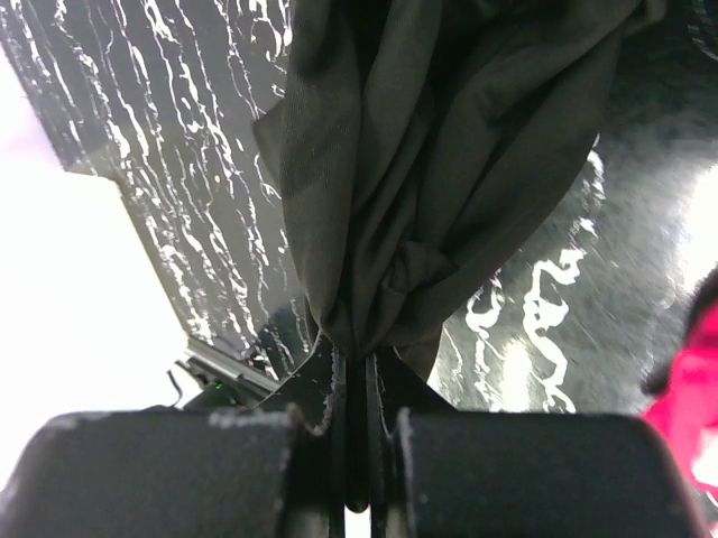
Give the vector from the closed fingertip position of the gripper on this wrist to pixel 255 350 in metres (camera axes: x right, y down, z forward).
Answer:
(-0.131, 0.074, 0.388)

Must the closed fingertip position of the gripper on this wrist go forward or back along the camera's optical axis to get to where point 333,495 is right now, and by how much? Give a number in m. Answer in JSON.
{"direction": "back", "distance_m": 0.088}

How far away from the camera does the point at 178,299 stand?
615 mm

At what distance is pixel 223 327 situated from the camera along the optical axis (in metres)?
0.564

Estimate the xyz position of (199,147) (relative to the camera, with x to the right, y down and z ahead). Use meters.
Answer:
(-0.149, -0.115, 0.396)

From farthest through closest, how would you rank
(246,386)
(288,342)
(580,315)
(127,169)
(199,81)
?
1. (246,386)
2. (127,169)
3. (288,342)
4. (199,81)
5. (580,315)

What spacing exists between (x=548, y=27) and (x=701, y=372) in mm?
152

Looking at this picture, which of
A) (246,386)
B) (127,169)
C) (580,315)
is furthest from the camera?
(246,386)

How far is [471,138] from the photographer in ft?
0.465

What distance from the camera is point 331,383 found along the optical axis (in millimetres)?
91

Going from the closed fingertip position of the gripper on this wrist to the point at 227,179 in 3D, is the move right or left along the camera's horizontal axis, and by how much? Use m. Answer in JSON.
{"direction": "left", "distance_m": 0.121}

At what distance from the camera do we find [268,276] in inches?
16.93

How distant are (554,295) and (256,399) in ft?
1.505

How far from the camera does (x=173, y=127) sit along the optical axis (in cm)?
40.8

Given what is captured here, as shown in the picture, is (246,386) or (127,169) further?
(246,386)

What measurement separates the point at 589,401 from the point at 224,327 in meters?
0.432

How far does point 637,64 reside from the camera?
172mm

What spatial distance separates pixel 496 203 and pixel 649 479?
0.407 ft

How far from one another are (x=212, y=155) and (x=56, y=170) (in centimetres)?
42.7

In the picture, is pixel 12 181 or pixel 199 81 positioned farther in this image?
pixel 12 181

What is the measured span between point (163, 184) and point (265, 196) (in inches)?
6.88

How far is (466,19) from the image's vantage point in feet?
0.490

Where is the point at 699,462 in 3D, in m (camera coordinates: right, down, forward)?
(0.150, 0.084, 0.194)

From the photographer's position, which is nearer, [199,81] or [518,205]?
[518,205]

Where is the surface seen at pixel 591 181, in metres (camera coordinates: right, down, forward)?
(0.107, -0.043, 0.204)

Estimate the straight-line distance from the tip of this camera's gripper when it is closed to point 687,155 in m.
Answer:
0.152

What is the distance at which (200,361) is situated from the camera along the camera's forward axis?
26.27 inches
